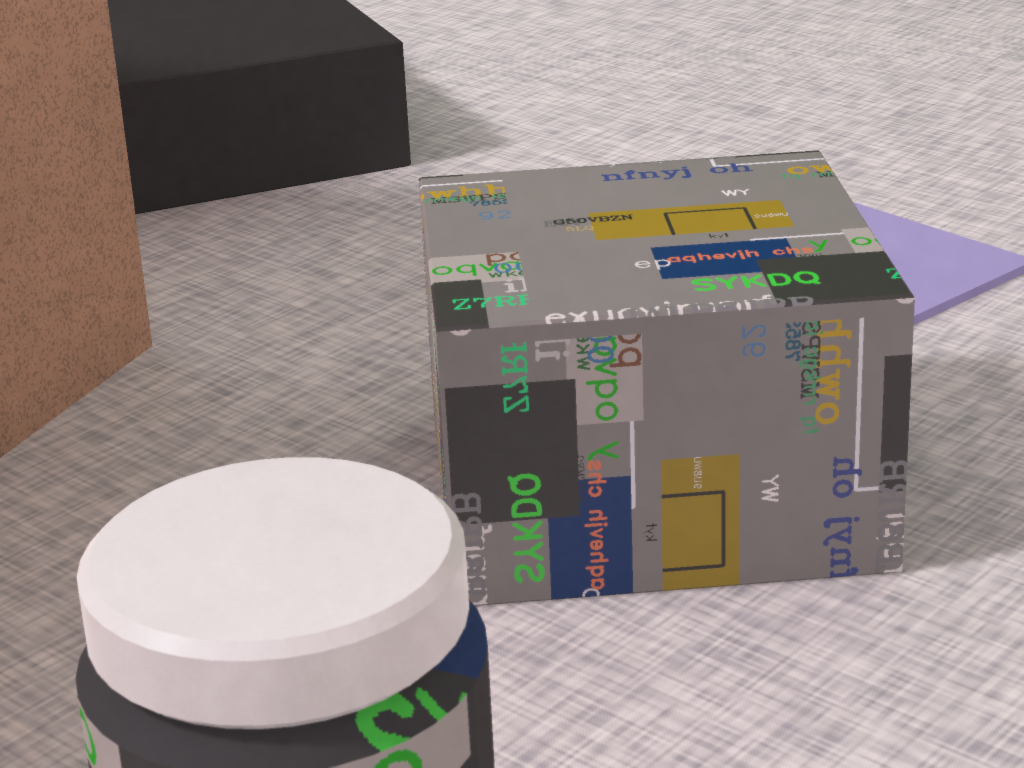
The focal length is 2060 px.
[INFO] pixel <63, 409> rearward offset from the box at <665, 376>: 12.9 centimeters
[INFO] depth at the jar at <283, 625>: 29.4 centimeters
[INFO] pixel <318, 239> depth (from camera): 71.6 centimeters
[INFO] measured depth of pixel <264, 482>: 33.3 centimeters
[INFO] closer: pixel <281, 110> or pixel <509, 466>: pixel <509, 466>
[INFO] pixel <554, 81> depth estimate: 86.6 centimeters
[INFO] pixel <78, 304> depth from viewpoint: 60.1 centimeters
